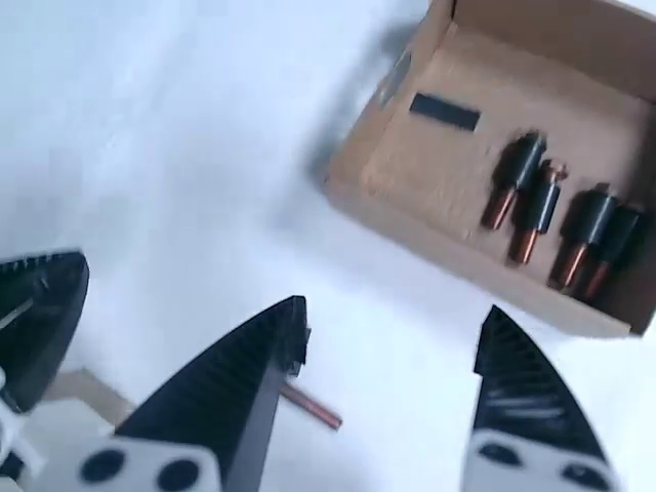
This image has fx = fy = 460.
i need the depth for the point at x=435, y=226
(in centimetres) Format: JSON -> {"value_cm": 31.5}
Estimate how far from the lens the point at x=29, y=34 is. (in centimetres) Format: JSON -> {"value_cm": 37.3}
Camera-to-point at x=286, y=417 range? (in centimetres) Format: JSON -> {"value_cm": 30.1}
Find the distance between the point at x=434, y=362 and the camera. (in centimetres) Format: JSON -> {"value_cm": 30.0}
